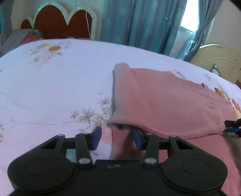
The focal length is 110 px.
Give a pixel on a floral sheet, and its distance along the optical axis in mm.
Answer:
[52,84], 242 mm

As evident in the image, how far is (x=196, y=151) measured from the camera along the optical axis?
0.198 feet

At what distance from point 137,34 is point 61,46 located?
3.307 feet

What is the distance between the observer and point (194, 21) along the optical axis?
33.60 inches

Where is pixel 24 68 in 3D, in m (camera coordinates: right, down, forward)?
(-0.324, -0.118, 0.275)

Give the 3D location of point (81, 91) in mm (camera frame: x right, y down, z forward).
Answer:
(-80, -24, 239)

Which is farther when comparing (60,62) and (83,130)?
(60,62)

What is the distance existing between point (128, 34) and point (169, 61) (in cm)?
93.5

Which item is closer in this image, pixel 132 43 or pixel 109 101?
pixel 109 101

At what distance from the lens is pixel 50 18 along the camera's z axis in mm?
1026

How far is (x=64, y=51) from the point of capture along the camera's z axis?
390mm

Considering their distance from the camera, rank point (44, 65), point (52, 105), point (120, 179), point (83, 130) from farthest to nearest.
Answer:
point (44, 65) > point (52, 105) > point (83, 130) > point (120, 179)

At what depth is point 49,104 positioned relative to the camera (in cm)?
20.0

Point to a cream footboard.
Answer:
[218, 60]

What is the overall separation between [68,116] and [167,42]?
51.96 inches

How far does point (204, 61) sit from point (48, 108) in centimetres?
172.5

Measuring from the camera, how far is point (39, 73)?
0.265 metres

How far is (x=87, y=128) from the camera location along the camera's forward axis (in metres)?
0.179

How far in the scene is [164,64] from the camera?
1.378 ft
